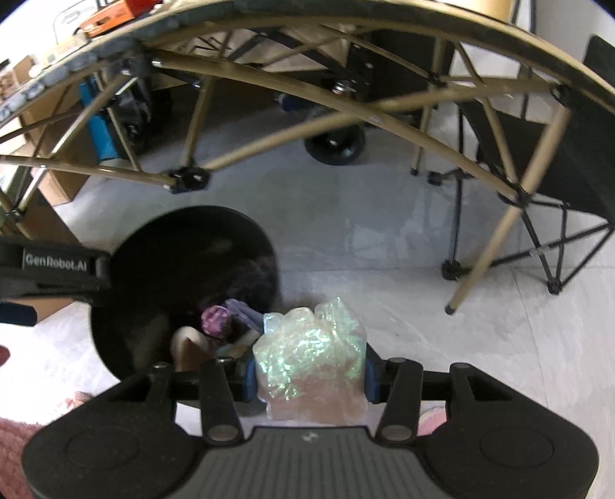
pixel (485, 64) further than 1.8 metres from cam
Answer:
No
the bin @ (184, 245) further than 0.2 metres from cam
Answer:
Yes
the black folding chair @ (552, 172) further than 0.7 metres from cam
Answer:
No
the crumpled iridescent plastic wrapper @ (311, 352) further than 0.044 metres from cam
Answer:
Yes
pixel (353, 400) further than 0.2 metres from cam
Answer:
No
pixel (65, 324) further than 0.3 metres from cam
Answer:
Yes
